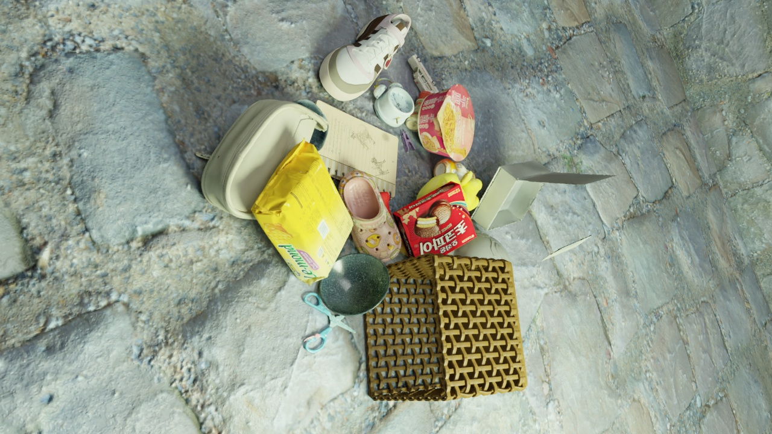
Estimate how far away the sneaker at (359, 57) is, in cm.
122.5
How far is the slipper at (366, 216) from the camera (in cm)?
110.6
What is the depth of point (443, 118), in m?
1.274
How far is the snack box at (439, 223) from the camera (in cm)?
118.5
